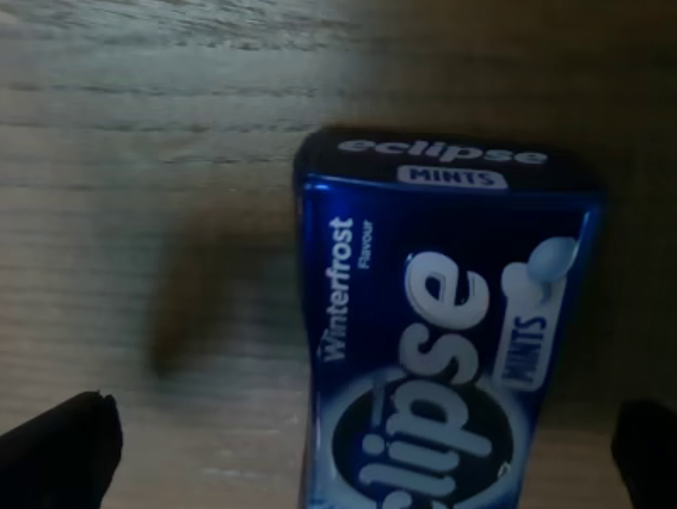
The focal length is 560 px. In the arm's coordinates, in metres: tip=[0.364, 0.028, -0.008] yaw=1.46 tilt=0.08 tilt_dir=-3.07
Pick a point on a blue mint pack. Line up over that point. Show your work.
Blue mint pack: at (438, 324)
Where the gripper would land: (374, 397)
Offset right in the image ≈ 0.008 m
Offset up in the image ≈ 0.027 m
Image right, in the arm's axes = (cos(yaw), sin(yaw)) = (cos(1.46), sin(1.46)) = (0.111, 0.994)
Image up, in the arm's axes = (-sin(yaw), cos(yaw)) = (-0.994, 0.111)
Move = offset right × image right + offset up × image up = 0.008 × (0.111, 0.994) + 0.027 × (-0.994, 0.111) = (-0.026, 0.011) m
New position = tip + move = (0.364, 0.028) + (-0.026, 0.011) = (0.338, 0.039) m
Length of the move = √((-0.026)² + 0.011²) = 0.028 m
Lined up before the move (within 0.02 m)? 0.028 ≥ 0.02, so no
